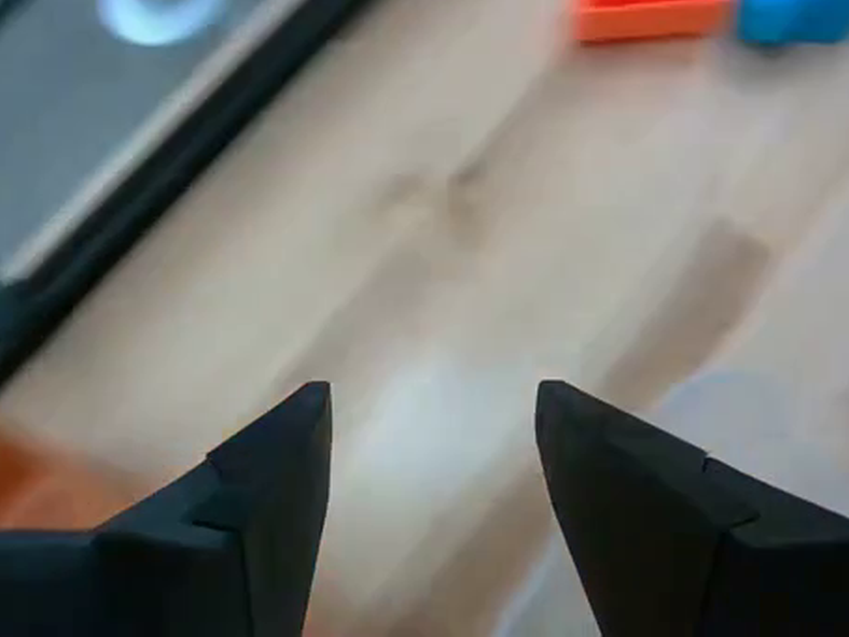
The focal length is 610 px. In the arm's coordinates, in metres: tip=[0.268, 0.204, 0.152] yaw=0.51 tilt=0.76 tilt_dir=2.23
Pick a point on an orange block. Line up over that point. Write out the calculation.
Orange block: pixel (639, 0)
Spot straight below the gripper: (454, 491)
Offset right in the picture ≈ 0.093 m
Offset up in the picture ≈ 0.201 m
Picture right, in the arm's axes = (cos(yaw), sin(yaw)) = (cos(0.51), sin(0.51)) = (0.873, 0.488)
Picture up, in the arm's axes = (-sin(yaw), cos(yaw)) = (-0.488, 0.873)
Move = offset right × picture right + offset up × picture up = 0.093 × (0.873, 0.488) + 0.201 × (-0.488, 0.873) = (-0.017, 0.221) m
Goal = tip + move = (0.268, 0.204) + (-0.017, 0.221) = (0.251, 0.425) m
Length of the move = √((-0.017)² + 0.221²) = 0.222 m
Lined up before the move (within 0.02 m)? 0.222 ≥ 0.02, so no
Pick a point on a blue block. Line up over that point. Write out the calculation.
Blue block: pixel (808, 2)
Spot straight below the gripper: (454, 491)
Offset right in the picture ≈ 0.160 m
Offset up in the picture ≈ 0.190 m
Picture right, in the arm's axes = (cos(yaw), sin(yaw)) = (cos(0.51), sin(0.51)) = (0.873, 0.488)
Picture up, in the arm's axes = (-sin(yaw), cos(yaw)) = (-0.488, 0.873)
Move = offset right × picture right + offset up × picture up = 0.160 × (0.873, 0.488) + 0.190 × (-0.488, 0.873) = (0.047, 0.244) m
Goal = tip + move = (0.268, 0.204) + (0.047, 0.244) = (0.315, 0.448) m
Length of the move = √(0.047² + 0.244²) = 0.248 m
Lined up before the move (within 0.02 m)? 0.248 ≥ 0.02, so no
